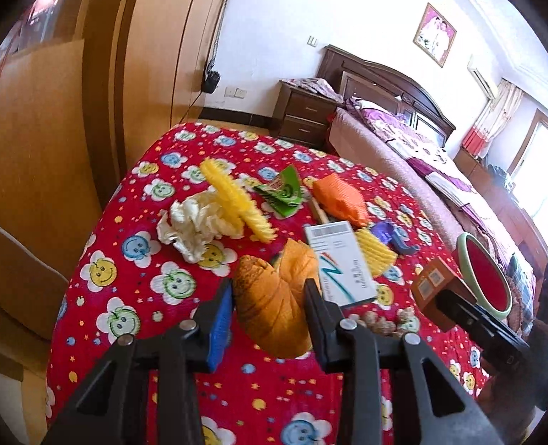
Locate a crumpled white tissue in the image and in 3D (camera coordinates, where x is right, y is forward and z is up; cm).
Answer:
(192,224), at (-6.9, 17.5, -0.1)

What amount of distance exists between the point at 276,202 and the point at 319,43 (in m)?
1.923

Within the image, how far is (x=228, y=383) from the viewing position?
0.408 ft

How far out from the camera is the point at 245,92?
65.16 inches

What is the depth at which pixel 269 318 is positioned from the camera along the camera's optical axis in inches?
3.66

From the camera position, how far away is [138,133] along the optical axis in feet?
1.329

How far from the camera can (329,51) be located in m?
1.422

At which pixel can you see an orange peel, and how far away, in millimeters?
[270,305], 96 millimeters

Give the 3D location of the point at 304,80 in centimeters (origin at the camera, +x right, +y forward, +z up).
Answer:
(25.7, 155.2, 120.8)

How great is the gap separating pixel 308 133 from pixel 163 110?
4.400ft

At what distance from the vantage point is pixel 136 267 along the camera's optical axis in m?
0.163

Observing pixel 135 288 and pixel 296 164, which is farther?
pixel 296 164

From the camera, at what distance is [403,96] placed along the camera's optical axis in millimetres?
1747

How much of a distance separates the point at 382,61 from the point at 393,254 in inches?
88.75

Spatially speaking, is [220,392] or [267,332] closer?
[267,332]

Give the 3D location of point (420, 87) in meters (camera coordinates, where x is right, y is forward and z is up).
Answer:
(1.613, 1.648, 1.502)

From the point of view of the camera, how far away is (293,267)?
0.399ft

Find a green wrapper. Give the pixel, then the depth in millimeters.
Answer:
[283,190], 302 millimeters

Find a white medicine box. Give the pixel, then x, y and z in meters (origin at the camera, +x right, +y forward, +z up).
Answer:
(341, 263), at (0.063, 0.193, -0.038)

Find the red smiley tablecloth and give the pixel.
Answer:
(139, 277)

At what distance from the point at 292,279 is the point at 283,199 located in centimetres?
16.2

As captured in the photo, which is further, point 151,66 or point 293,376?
point 151,66
